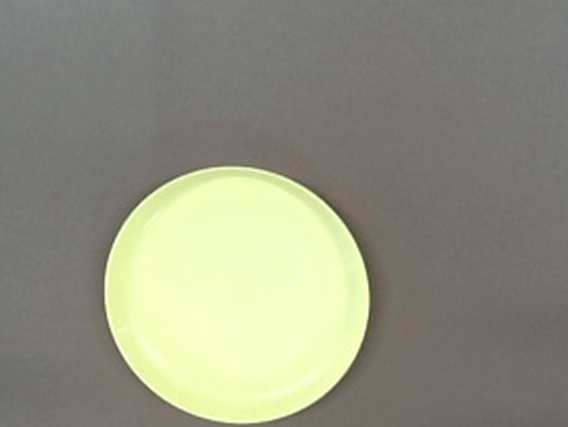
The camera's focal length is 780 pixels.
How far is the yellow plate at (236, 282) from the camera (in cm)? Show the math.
True size ≈ 18.6 cm
Edges: (105, 295), (367, 295)
Apparent size = 367 − 105 = 262 px
Depth = focal length × true size ÷ apparent size = 780 × 18.6 ÷ 262 = 55.4 cm
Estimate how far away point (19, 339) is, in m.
0.578
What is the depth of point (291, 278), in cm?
55.4
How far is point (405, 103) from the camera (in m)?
0.523
